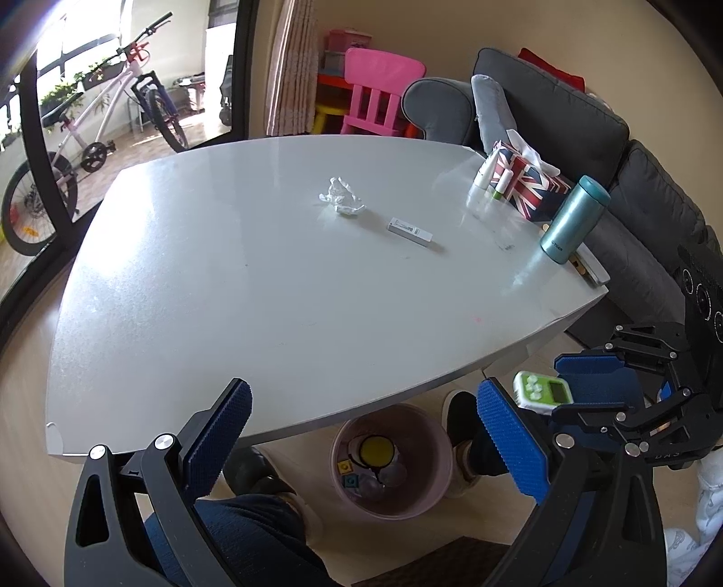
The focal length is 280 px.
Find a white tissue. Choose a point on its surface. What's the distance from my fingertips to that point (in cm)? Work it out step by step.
Where the fingertips would meet: at (364, 378), depth ~ 13.1 cm
White tissue: at (340, 196), depth ~ 32.9 cm
Forward = object depth - fingertip depth = 32.9 - 13.1 = 19.8 cm
Right of the fingertips ~ -3.1 cm
Down from the fingertips ~ -17.3 cm
Straight-line distance = sqrt(forward**2 + right**2 + down**2) = sqrt(19.8**2 + (-3.1)**2 + (-17.3)**2) = 26.5 cm
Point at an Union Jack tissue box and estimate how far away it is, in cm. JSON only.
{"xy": [538, 194], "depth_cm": 42.2}
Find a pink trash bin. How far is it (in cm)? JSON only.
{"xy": [418, 435], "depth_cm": 50.8}
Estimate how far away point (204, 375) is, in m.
0.20
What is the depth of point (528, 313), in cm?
31.0
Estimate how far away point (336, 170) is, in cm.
42.0
